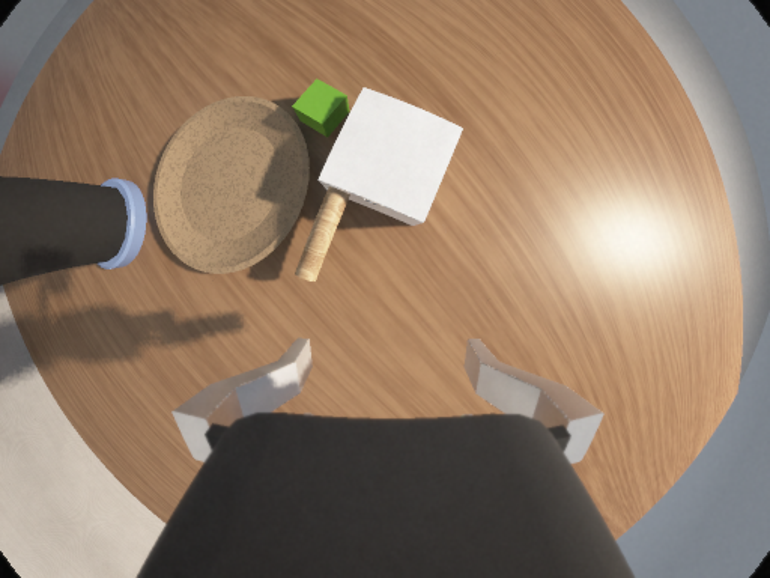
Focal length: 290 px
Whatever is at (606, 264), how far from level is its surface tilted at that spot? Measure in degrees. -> 0 degrees.
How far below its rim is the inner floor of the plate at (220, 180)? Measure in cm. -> 1 centimetre.
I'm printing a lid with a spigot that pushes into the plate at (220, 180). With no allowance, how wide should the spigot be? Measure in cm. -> 14 centimetres.
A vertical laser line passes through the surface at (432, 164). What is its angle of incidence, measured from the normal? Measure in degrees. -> 0 degrees.
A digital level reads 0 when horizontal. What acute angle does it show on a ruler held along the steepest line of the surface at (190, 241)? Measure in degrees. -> 25 degrees.
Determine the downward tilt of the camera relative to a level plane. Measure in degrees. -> 80 degrees.
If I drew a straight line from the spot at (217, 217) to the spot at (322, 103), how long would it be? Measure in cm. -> 12 centimetres.
